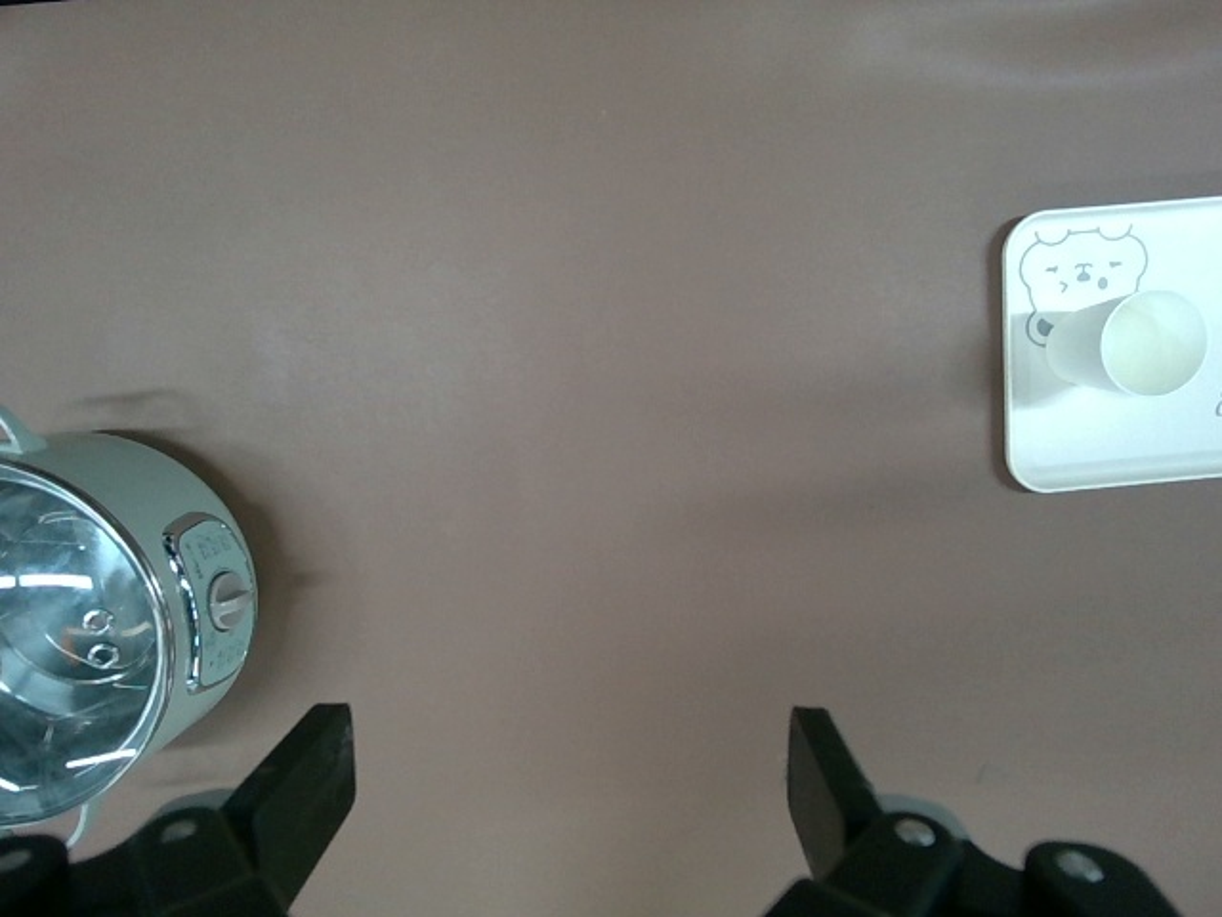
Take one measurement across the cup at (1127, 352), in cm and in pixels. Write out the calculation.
True size ≈ 6.7 cm
Endpoints: (1127, 297), (1127, 392)
Apparent size = 392 − 297 = 95 px
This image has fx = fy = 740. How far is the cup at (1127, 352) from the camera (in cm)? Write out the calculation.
Depth = focal length × true size ÷ apparent size = 740 × 6.7 ÷ 95 = 52.2 cm
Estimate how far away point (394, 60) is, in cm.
55.3
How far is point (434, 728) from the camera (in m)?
0.617
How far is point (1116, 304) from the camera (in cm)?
51.1
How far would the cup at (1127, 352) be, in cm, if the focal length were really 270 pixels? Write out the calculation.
Depth = focal length × true size ÷ apparent size = 270 × 6.7 ÷ 95 = 19.0 cm
